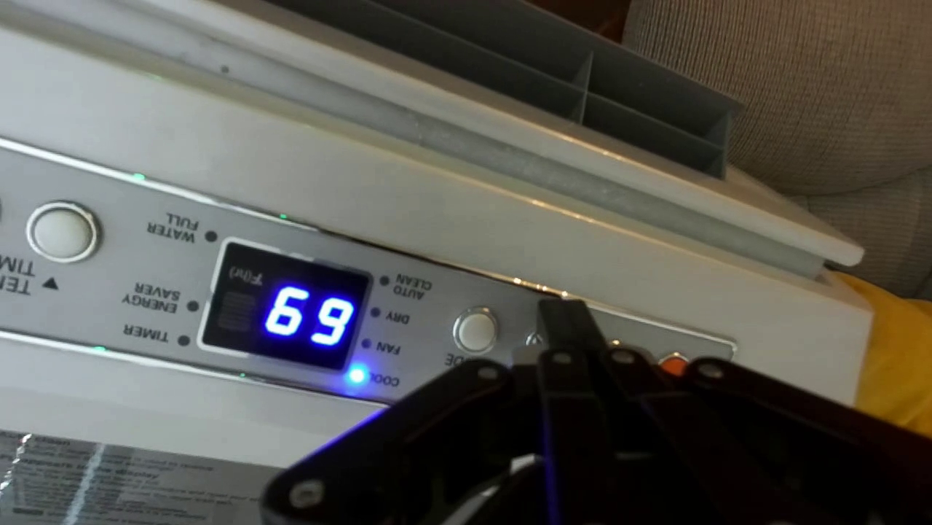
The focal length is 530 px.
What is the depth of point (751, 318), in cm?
20.1
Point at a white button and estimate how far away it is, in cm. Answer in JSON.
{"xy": [60, 227], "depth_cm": 13.6}
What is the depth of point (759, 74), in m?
0.522
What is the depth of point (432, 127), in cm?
16.7
